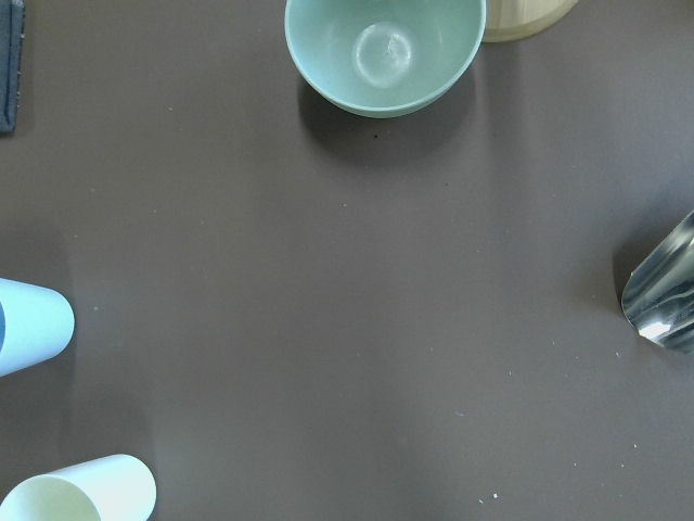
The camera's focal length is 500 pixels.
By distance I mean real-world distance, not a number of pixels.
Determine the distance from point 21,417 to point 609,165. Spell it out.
Four hundred ninety-four millimetres
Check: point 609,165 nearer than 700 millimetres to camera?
Yes
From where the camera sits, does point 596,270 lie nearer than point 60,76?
Yes
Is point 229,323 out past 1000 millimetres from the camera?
No
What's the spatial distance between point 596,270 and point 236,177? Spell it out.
Two hundred seventy-eight millimetres
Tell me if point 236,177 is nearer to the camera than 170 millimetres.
No
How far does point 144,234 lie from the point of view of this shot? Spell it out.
Four hundred two millimetres
